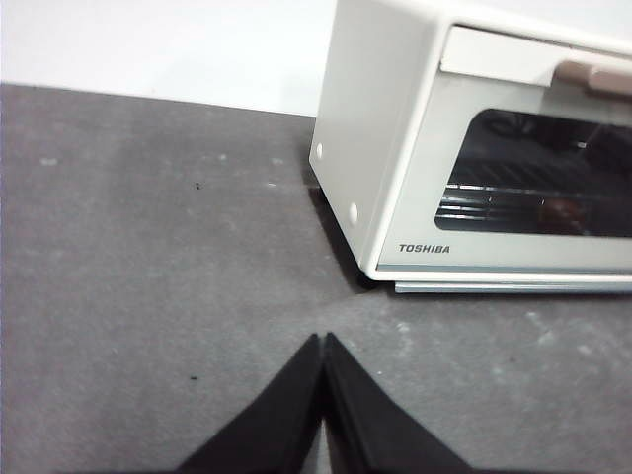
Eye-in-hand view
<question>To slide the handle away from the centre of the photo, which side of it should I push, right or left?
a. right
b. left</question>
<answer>b</answer>
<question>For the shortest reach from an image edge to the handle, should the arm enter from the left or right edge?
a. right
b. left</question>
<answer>a</answer>
